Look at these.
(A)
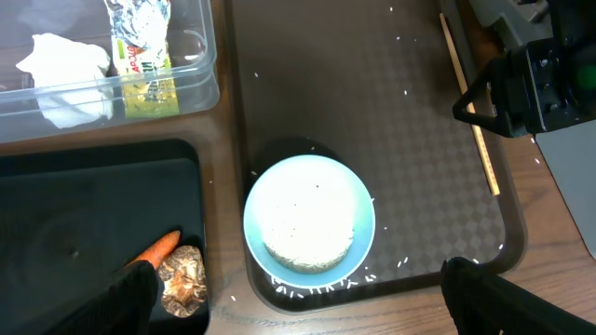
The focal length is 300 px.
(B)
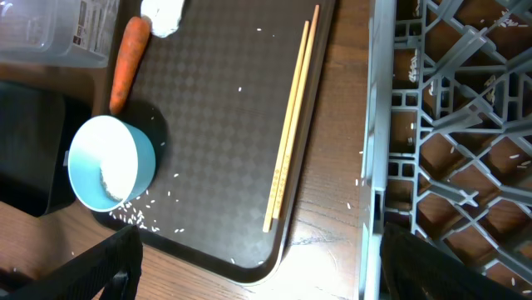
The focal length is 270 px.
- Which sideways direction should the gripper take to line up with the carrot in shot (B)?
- Left.
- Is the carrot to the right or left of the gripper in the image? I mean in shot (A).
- Left.
